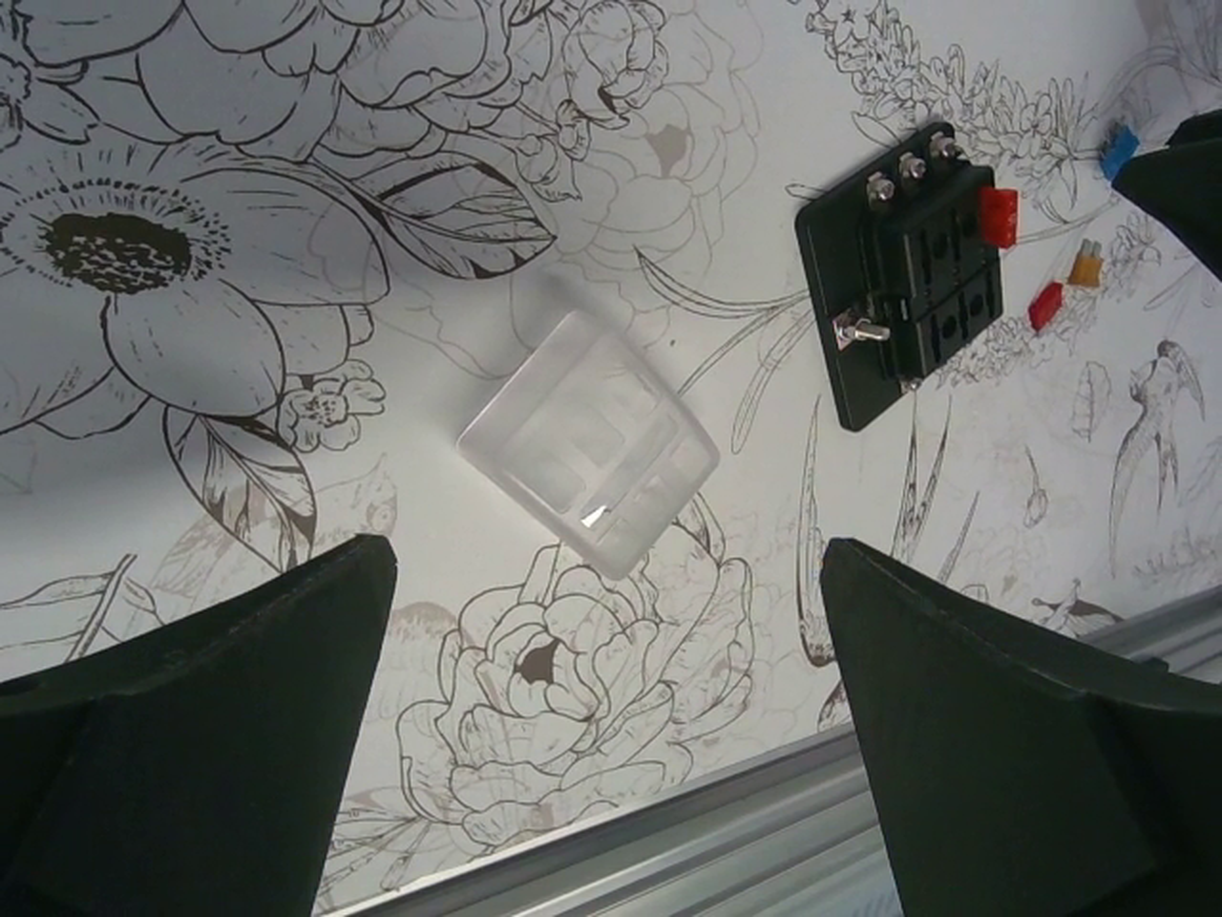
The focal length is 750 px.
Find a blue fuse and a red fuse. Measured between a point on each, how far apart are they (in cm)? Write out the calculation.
Blue fuse: pixel (1121, 148), depth ~ 30.6 cm
Red fuse: pixel (999, 201), depth ~ 23.4 cm
Difference in the image plane ~ 10.0 cm
Depth difference = 30.6 - 23.4 = 7.2 cm
Straight-line distance = sqrt(difference in the image plane**2 + depth difference**2) = sqrt(10.0**2 + 7.2**2) = 12.3 cm
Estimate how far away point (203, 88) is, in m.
0.139
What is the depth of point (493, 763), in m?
0.235
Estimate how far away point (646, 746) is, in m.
0.272
